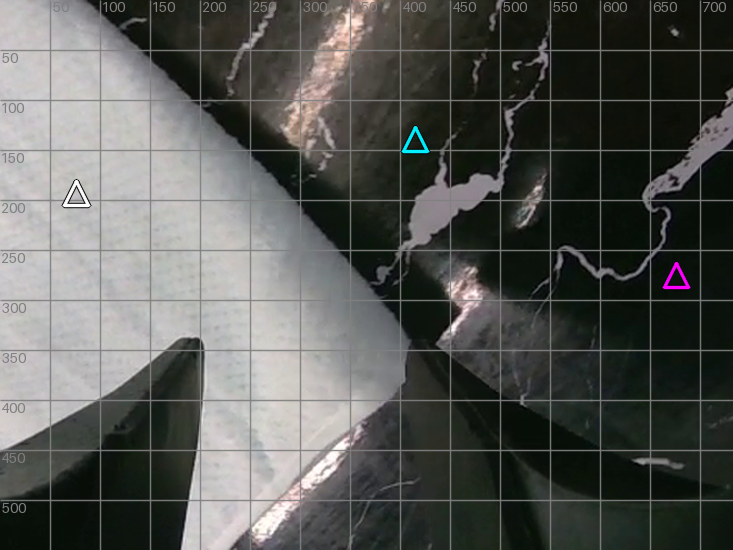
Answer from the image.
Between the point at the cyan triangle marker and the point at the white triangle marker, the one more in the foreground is the point at the cyan triangle marker.
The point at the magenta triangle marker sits 15.0 centimetres from the camera.
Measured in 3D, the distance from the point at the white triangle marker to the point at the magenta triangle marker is 18.5 centimetres.
